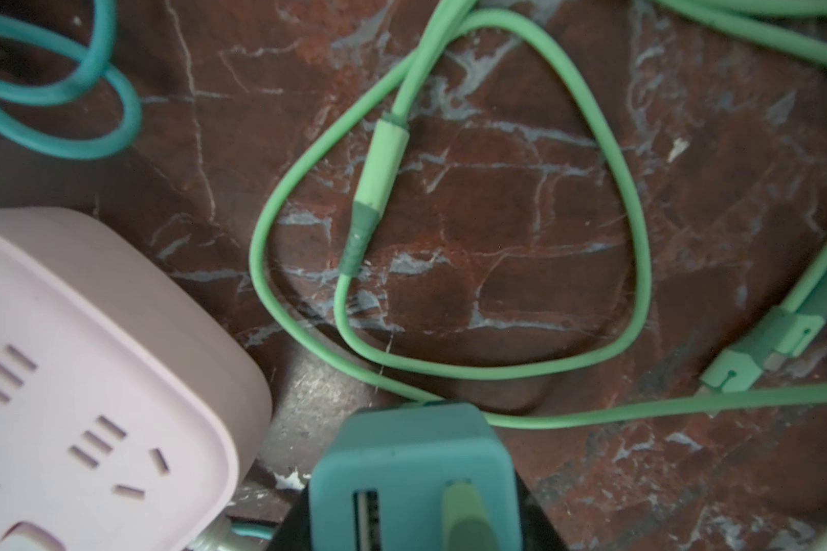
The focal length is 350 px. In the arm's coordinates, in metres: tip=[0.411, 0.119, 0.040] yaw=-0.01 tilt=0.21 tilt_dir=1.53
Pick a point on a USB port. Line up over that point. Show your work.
USB port: pixel (367, 498)
Going straight down, the gripper lands at: (406, 410)
Offset right in the picture ≈ -0.008 m
Offset up in the picture ≈ 0.018 m, after correcting for the viewing angle (in raw pixels, the point is below the landing spot)
Picture right, in the arm's axes = (cos(yaw), sin(yaw)) = (cos(-0.01), sin(-0.01)) = (1.000, -0.010)
Picture up, in the arm's axes = (-sin(yaw), cos(yaw)) = (0.010, 1.000)
Move = offset right × picture right + offset up × picture up = -0.008 × (1.000, -0.010) + 0.018 × (0.010, 1.000) = (-0.008, 0.018) m
Target = tip + move = (0.411, 0.119) + (-0.008, 0.018) = (0.403, 0.137) m
Length of the move = √((-0.008)² + 0.018²) = 0.01970 m
Lined up to begin with (within 0.02 m)? 0.01970 < 0.02, so yes
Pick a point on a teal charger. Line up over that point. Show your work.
Teal charger: pixel (415, 500)
Going straight down, the gripper lands at: (406, 410)
Offset right in the picture ≈ 0.002 m
Offset up in the picture ≈ 0.019 m, after correcting for the viewing angle (in raw pixels, the point is below the landing spot)
Picture right, in the arm's axes = (cos(yaw), sin(yaw)) = (cos(-0.01), sin(-0.01)) = (1.000, -0.010)
Picture up, in the arm's axes = (-sin(yaw), cos(yaw)) = (0.010, 1.000)
Move = offset right × picture right + offset up × picture up = 0.002 × (1.000, -0.010) + 0.019 × (0.010, 1.000) = (0.002, 0.019) m
Target = tip + move = (0.411, 0.119) + (0.002, 0.019) = (0.413, 0.138) m
Length of the move = √(0.002² + 0.019²) = 0.019 m
Lined up to begin with (within 0.02 m)? 0.019 < 0.02, so yes
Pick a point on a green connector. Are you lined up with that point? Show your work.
Green connector: pixel (738, 365)
Going straight down, the gripper lands at: (406, 410)
Offset right in the picture ≈ 0.108 m
Offset up in the picture ≈ 0.020 m
Picture right, in the arm's axes = (cos(yaw), sin(yaw)) = (cos(-0.01), sin(-0.01)) = (1.000, -0.010)
Picture up, in the arm's axes = (-sin(yaw), cos(yaw)) = (0.010, 1.000)
Move = offset right × picture right + offset up × picture up = 0.108 × (1.000, -0.010) + 0.020 × (0.010, 1.000) = (0.108, 0.019) m
Target = tip + move = (0.411, 0.119) + (0.108, 0.019) = (0.519, 0.138) m
Length of the move = √(0.108² + 0.019²) = 0.110 m
Lined up (within 0.02 m)? 0.110 ≥ 0.02, so no
